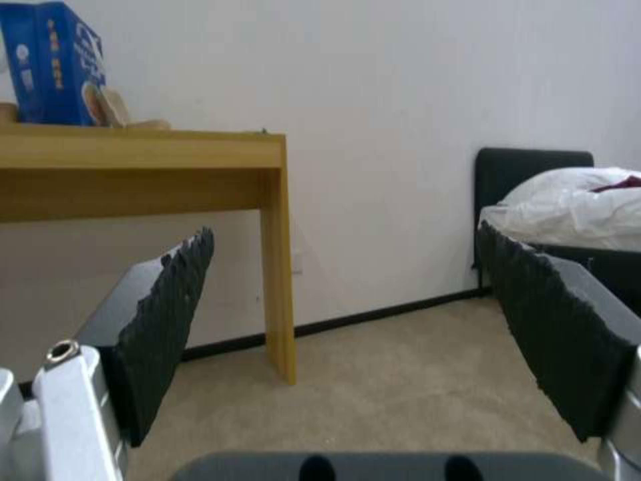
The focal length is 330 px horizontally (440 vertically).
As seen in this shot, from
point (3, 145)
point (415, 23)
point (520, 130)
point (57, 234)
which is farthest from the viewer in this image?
point (520, 130)

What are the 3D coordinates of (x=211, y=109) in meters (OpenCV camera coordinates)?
(-0.534, -0.485, 1.585)

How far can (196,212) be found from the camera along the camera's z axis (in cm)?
155.8

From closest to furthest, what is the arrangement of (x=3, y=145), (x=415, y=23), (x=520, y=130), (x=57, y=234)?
(x=3, y=145) < (x=57, y=234) < (x=415, y=23) < (x=520, y=130)

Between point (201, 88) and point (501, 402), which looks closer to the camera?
point (501, 402)

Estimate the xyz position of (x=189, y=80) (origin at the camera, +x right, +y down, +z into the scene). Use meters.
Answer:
(-0.624, -0.573, 1.538)

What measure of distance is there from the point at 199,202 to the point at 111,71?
550 mm

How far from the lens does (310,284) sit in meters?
1.837

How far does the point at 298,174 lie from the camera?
178.5 centimetres

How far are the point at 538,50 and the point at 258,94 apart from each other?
2241 mm

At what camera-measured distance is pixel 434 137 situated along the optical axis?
7.060 ft

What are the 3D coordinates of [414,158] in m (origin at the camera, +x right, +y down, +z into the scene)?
(0.600, -0.401, 2.096)

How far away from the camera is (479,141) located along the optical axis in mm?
2314

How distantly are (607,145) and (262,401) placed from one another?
3.480m

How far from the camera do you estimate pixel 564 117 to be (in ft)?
8.805

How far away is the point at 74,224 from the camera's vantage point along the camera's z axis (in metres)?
1.421

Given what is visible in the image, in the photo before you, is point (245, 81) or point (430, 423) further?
point (245, 81)

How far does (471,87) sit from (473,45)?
21.2 centimetres

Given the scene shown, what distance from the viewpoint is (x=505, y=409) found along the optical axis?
1.101 meters

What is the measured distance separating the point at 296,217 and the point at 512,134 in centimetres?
177.8

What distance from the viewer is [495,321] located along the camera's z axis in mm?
1868

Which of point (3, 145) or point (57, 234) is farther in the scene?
point (57, 234)

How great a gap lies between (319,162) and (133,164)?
949 millimetres
